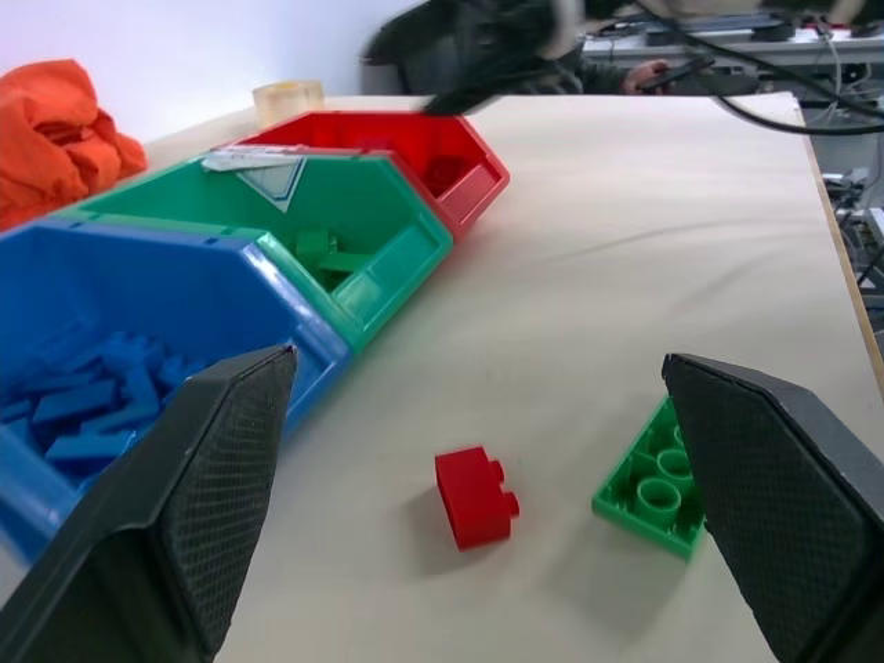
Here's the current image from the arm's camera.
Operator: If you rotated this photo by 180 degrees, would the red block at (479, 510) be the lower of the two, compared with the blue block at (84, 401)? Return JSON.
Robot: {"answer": "no"}
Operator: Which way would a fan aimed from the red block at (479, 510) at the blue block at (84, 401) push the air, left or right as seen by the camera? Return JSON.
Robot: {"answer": "left"}
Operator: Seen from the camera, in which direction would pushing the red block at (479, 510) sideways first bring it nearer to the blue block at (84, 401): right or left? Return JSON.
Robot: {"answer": "left"}
